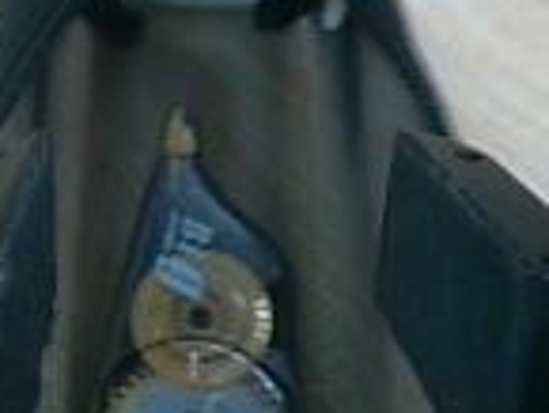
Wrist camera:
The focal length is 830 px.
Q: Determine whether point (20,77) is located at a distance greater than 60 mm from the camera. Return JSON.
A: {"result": true}
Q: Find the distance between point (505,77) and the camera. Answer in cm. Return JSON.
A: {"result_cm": 22.4}
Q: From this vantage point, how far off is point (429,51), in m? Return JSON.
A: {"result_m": 0.223}
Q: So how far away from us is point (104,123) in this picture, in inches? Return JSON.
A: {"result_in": 8.1}
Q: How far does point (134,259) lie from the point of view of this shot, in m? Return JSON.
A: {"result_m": 0.190}
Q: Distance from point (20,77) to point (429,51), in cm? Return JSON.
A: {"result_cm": 13.0}
